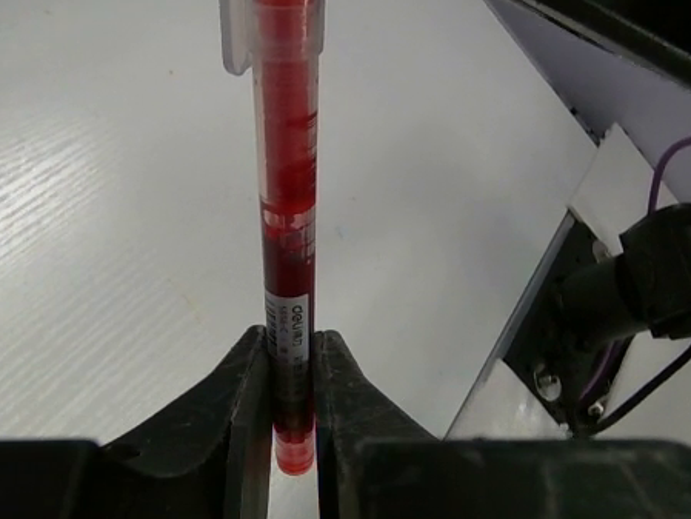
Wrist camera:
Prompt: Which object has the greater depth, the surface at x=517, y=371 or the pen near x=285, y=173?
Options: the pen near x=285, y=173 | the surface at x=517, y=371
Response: the surface at x=517, y=371

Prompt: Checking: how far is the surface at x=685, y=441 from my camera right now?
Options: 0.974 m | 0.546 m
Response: 0.546 m

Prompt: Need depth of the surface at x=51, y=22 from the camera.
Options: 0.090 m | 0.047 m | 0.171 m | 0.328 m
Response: 0.328 m

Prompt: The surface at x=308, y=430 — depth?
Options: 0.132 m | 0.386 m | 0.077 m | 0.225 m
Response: 0.132 m

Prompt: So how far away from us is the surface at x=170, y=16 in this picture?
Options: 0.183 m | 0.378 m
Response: 0.378 m

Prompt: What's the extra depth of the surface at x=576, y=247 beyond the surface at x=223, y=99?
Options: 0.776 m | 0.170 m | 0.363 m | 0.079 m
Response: 0.170 m

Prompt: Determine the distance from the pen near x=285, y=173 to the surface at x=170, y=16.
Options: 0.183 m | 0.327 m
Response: 0.327 m

